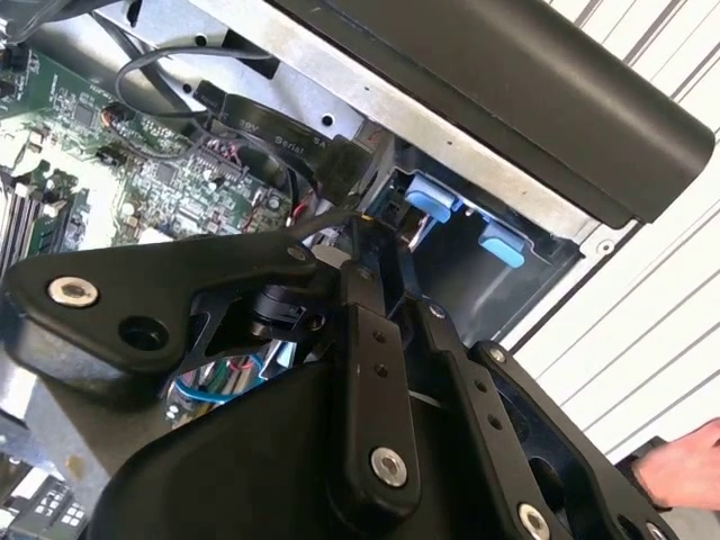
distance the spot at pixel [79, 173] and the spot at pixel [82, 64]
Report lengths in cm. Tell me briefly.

It's about 7.0 centimeters.

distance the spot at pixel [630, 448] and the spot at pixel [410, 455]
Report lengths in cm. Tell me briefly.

It's about 44.0 centimeters.

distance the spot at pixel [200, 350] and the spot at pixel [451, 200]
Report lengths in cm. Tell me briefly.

It's about 9.5 centimeters.

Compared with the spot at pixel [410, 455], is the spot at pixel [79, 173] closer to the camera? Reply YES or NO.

NO

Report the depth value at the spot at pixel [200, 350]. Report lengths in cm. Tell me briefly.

The camera is 9.5 centimeters from the spot at pixel [200, 350].

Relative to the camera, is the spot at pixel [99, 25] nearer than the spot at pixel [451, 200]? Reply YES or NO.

NO

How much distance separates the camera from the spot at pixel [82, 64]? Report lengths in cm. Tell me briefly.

Somewhere near 28.0 centimeters.

